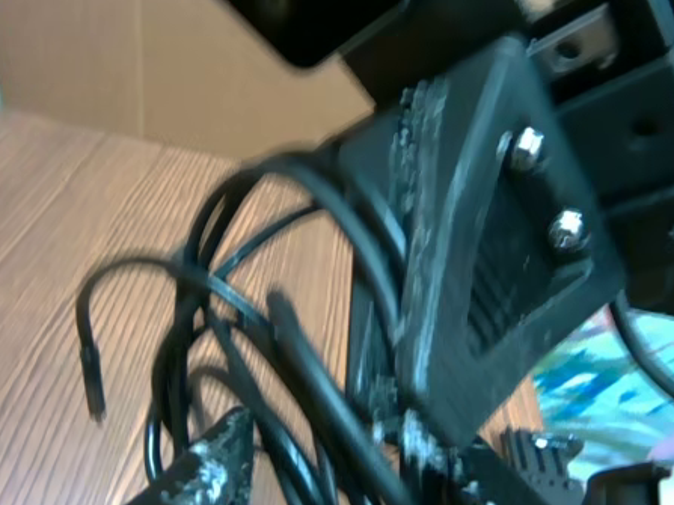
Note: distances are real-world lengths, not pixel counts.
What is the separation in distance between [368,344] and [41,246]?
1.977 ft

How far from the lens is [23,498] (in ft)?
1.27

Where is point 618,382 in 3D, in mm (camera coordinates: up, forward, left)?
(-302, 1112, -657)

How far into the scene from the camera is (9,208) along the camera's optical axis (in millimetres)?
606

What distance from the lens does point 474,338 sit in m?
0.08

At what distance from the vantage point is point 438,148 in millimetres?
96

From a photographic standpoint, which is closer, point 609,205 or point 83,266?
point 609,205

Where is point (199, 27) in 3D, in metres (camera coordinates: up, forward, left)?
(0.295, 0.651, 0.180)

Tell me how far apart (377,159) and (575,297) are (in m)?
0.05

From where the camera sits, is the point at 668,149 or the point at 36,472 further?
the point at 36,472

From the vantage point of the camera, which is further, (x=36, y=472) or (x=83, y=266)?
(x=83, y=266)

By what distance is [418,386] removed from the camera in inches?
2.77

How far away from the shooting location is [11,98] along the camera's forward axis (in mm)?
741

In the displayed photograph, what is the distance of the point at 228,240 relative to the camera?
65.3cm

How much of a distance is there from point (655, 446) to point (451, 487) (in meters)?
1.57

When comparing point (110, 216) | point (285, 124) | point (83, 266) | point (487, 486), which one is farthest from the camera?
point (285, 124)

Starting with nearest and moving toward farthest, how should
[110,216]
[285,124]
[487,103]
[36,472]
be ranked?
[487,103], [36,472], [110,216], [285,124]

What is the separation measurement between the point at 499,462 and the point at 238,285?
21.48 inches

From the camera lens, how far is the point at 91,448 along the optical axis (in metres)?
0.43

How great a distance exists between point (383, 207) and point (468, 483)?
51 millimetres

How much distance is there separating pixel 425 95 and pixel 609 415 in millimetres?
1356

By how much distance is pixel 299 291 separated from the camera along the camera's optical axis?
24.13 inches

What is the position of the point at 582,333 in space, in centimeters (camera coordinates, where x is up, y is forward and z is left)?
(-17.0, 100.2, -51.3)
